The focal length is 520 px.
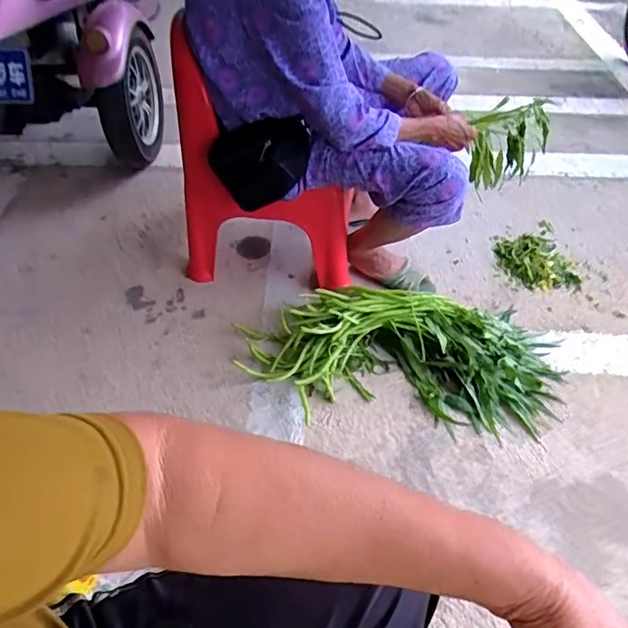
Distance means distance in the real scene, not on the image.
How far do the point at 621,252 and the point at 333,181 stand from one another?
0.920 m

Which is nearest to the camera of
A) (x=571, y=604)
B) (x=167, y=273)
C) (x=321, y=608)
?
(x=571, y=604)

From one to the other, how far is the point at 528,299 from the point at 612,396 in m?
0.308

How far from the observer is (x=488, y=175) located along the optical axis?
1.247 meters

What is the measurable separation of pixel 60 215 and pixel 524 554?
1554 mm

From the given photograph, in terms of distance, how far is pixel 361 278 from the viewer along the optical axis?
4.583ft

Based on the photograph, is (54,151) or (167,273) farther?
(54,151)

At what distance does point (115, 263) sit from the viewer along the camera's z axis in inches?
53.90

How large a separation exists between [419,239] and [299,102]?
0.608 meters

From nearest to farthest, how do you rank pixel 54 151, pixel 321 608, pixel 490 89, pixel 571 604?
pixel 571 604, pixel 321 608, pixel 54 151, pixel 490 89

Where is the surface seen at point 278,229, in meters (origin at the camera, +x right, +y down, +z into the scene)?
(-0.097, -0.233, 1.438)

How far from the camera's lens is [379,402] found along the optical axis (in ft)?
3.565

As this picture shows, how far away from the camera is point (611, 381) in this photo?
3.773 feet

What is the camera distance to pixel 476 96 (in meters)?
2.136

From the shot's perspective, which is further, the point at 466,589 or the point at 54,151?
the point at 54,151

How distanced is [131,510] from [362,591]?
237 mm

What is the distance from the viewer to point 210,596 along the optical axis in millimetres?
408

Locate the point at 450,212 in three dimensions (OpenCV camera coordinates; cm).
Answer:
(25.9, -19.3, 99.3)

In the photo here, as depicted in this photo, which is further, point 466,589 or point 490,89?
point 490,89

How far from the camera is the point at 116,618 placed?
410mm

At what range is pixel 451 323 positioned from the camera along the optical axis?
3.767 ft

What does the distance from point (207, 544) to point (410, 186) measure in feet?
2.668

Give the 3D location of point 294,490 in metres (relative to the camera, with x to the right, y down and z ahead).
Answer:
(-0.010, 0.089, 0.262)
